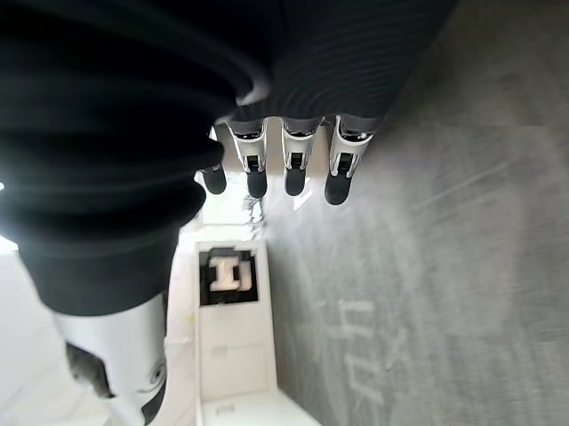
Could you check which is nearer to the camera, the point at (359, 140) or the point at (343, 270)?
The point at (359, 140)
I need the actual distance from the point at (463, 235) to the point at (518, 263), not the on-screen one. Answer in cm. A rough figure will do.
Approximately 13 cm
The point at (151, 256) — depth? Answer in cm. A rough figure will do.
Approximately 8 cm
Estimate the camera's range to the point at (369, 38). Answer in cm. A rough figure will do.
Approximately 7 cm
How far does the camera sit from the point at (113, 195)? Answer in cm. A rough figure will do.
Approximately 6 cm
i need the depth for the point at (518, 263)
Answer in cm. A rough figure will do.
Approximately 58 cm
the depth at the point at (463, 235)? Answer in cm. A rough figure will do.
Approximately 70 cm
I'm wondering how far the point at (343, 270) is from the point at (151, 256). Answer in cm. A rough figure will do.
Approximately 123 cm
